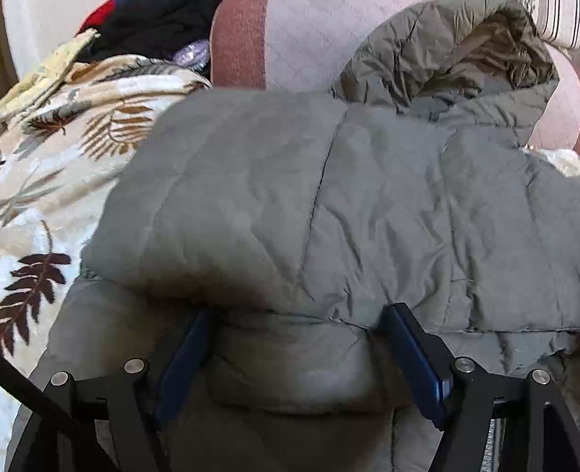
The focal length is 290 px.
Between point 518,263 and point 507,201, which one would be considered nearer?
point 518,263

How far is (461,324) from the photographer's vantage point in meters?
0.108

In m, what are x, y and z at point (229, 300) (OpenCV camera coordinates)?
(-0.024, 0.026, 0.112)

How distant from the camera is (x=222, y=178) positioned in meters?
0.136

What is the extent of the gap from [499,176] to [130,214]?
0.764ft

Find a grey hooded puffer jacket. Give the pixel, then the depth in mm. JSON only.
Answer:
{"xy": [349, 208], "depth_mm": 122}

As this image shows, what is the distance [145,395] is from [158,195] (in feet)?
0.324

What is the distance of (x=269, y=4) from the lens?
1.068 feet

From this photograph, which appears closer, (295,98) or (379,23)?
(295,98)

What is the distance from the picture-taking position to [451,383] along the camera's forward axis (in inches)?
2.53

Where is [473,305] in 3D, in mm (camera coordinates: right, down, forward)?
(81, 31, 105)

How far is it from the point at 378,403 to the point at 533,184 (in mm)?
190

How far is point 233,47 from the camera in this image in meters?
0.367

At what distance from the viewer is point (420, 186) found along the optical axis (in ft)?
0.457

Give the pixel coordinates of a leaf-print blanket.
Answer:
(13, 208)

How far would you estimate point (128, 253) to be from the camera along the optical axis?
122 millimetres

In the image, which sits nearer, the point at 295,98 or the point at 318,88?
the point at 295,98

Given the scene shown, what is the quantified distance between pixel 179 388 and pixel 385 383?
0.079m

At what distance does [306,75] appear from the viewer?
0.368 meters

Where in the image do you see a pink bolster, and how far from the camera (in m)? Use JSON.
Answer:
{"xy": [293, 42], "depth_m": 0.343}
